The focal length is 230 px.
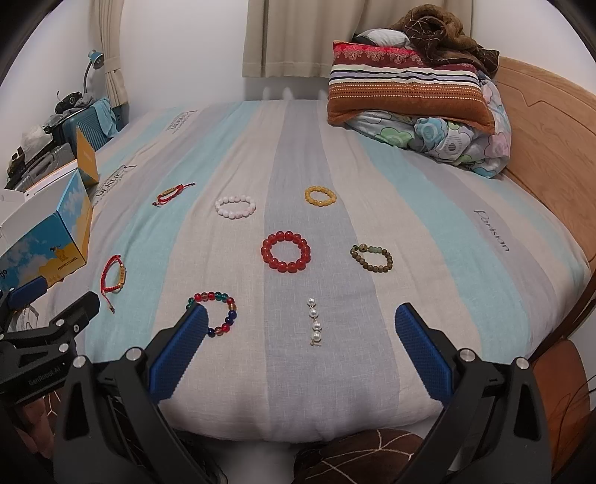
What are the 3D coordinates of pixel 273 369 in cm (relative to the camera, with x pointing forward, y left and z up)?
(21.8, 3.4, -13.6)

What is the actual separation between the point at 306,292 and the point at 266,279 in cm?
5.6

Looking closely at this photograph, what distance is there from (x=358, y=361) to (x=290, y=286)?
129mm

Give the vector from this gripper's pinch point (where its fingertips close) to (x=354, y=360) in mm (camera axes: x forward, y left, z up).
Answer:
(101, -54, -96)

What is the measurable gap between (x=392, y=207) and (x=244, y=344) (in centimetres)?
37.4

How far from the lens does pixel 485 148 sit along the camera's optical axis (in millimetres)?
595

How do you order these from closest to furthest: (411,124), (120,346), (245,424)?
(245,424) → (120,346) → (411,124)

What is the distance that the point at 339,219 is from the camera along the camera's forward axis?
402 mm

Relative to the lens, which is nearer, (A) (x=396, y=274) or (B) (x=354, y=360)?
(B) (x=354, y=360)

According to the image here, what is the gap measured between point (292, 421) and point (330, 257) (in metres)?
0.229

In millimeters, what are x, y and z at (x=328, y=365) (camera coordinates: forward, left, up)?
(226, -26, -135)

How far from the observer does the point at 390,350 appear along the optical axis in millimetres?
237

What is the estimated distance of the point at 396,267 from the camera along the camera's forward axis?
32.6 cm

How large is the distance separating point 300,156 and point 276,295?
0.453m

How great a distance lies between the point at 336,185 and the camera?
0.493m

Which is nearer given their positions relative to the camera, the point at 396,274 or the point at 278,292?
the point at 278,292

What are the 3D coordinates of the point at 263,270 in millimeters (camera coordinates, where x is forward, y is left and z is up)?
(314, 57, -39)

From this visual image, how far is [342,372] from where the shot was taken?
220 millimetres

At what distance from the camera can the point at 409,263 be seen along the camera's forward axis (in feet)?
1.091

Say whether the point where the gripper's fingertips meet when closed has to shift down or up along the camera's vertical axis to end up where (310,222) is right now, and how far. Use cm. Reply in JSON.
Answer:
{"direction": "up", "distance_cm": 7.0}

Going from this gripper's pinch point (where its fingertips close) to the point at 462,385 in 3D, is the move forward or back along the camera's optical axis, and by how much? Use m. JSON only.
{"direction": "back", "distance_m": 0.082}

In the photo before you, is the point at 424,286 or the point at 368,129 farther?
the point at 368,129

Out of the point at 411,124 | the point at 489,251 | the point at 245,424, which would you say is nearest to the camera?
the point at 245,424

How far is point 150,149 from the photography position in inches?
26.85

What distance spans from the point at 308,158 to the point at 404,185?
10.65 inches

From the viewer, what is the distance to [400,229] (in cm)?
39.2

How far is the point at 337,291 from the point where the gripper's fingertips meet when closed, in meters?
0.175
